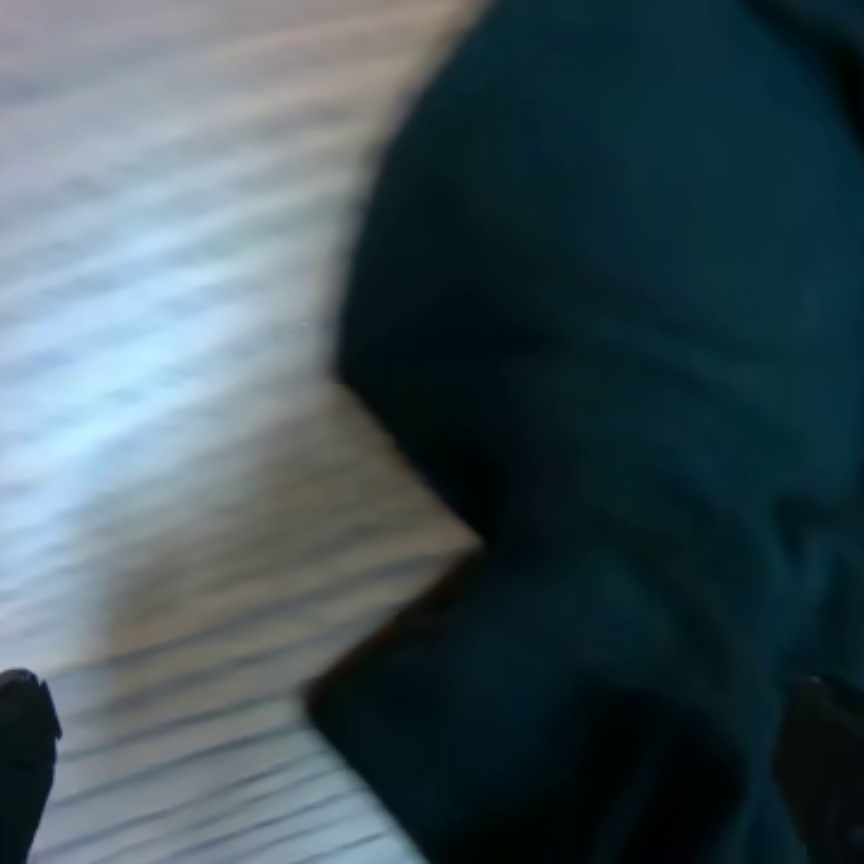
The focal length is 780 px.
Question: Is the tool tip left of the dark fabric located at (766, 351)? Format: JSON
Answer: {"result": true}

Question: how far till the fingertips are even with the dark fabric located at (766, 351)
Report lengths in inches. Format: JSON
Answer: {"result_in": 4.0}

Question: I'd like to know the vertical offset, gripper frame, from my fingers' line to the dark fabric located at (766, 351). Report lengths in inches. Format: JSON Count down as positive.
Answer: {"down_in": -0.5}

